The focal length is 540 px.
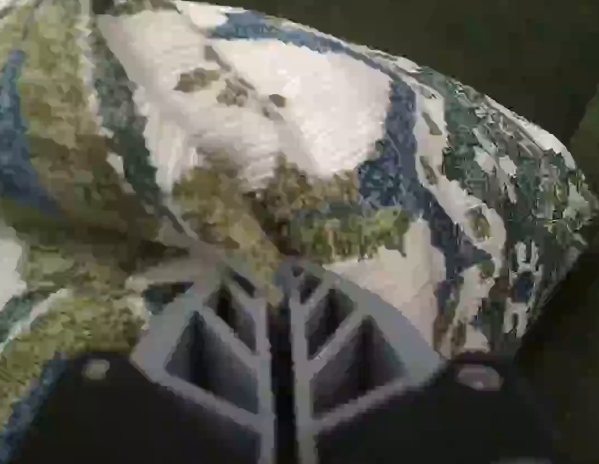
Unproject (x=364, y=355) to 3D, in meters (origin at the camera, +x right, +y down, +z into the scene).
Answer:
(0.011, 0.022, 0.098)

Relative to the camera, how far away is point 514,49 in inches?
24.31

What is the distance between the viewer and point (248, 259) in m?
0.114

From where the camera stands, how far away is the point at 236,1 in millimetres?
737

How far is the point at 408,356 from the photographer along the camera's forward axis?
0.284 feet

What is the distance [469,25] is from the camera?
0.633m

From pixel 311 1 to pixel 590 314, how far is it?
0.538 metres

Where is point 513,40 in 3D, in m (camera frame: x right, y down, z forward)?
(0.263, -0.225, 0.618)

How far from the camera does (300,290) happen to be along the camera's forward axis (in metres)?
0.107

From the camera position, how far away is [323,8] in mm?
694

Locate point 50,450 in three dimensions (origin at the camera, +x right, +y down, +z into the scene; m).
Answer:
(-0.031, 0.029, 0.070)

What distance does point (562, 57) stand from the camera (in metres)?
0.602

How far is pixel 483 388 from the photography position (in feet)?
0.262
